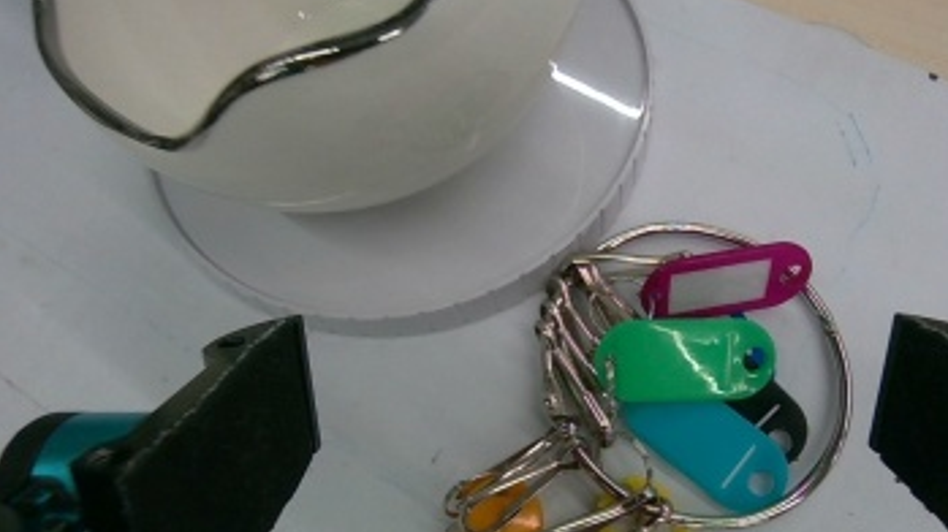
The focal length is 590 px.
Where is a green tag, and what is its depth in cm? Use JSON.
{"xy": [666, 362], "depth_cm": 15.2}
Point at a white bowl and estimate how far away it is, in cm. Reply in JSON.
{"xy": [302, 99], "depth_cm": 10.5}
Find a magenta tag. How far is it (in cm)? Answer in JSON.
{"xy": [726, 280], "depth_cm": 16.1}
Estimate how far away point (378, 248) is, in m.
0.17
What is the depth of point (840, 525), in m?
0.15
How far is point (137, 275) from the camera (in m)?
0.19
